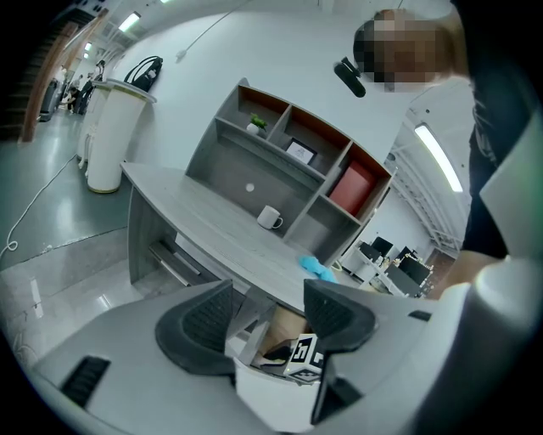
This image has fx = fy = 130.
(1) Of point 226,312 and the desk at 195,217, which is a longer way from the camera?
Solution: desk at 195,217
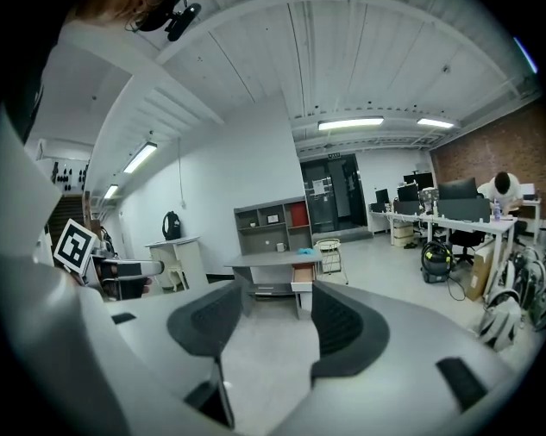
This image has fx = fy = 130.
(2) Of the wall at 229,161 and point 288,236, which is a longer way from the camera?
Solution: wall at 229,161
